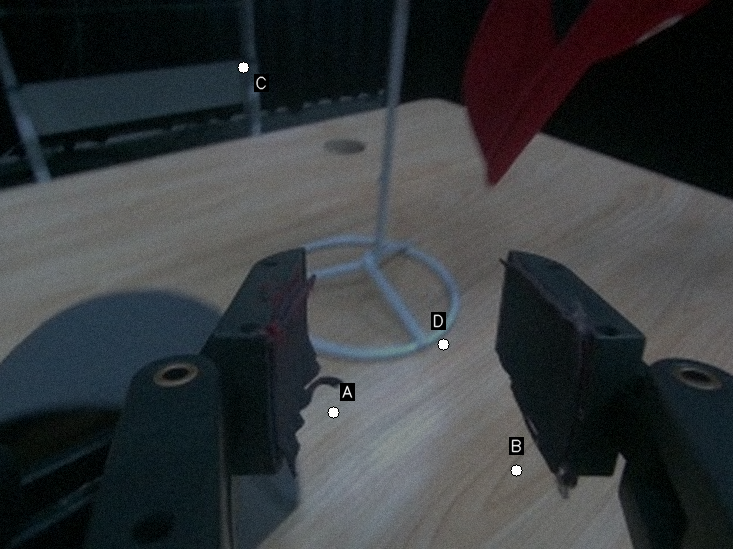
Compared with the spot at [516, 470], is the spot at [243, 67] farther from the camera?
yes
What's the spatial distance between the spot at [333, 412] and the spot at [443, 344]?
about 0.09 m
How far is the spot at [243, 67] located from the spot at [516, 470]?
about 1.82 m
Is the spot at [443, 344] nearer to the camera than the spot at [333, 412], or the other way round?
the spot at [333, 412]
